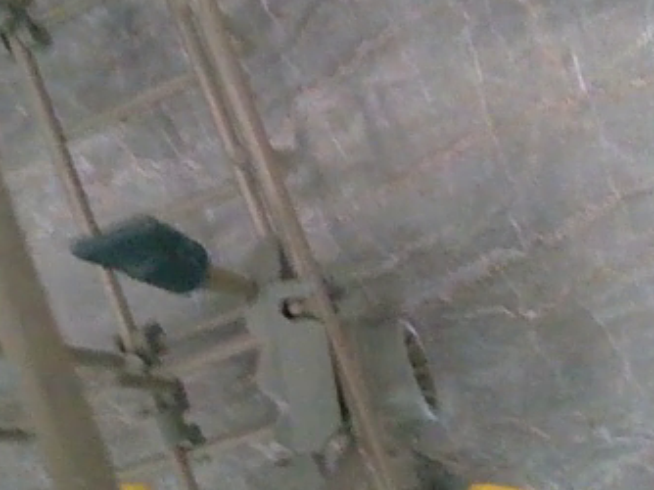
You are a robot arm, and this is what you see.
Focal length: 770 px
- Check whether the surface at 513,32 lies at a greater depth than the surface at 286,238.
- Yes.
- Check whether the surface at 69,443 lies at a greater depth than the surface at 106,251.
- No.
- Check whether the surface at 85,438 lies at a greater depth than the surface at 351,483.
- No.
- Quick one: depth of the surface at 361,279?
- Approximately 21.4 cm.
- Please determine how far apart the surface at 106,251 and the surface at 69,443 are.
- Approximately 4.4 cm.
